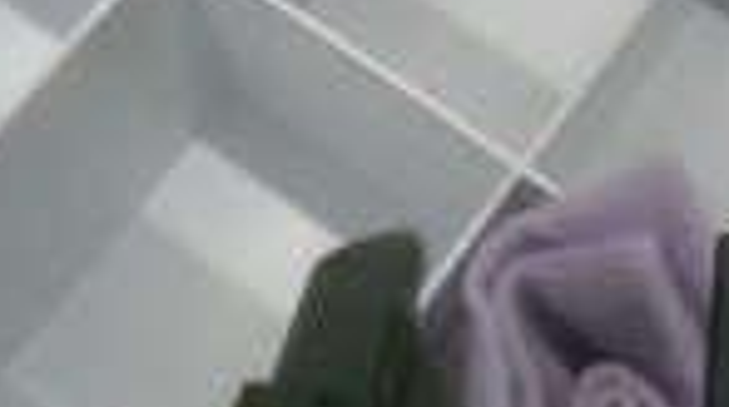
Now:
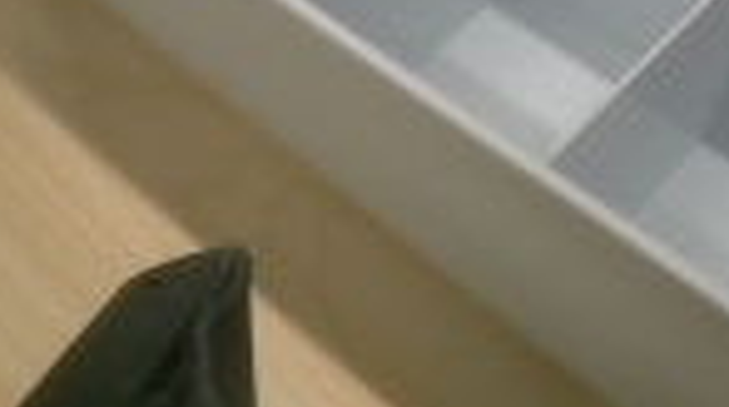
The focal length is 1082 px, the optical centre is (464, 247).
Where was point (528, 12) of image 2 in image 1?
out of view
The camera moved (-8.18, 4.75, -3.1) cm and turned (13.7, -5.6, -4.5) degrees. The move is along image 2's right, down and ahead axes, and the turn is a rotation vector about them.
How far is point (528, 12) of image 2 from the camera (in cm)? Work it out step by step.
In image 1: out of view, so can't triangulate
Depth ~ 25.3 cm
